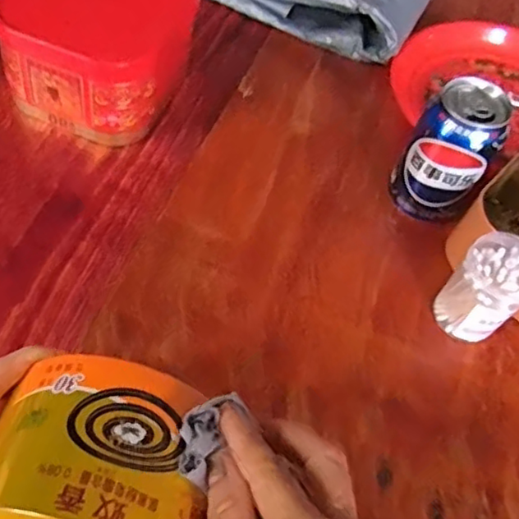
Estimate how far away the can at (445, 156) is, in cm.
50.6
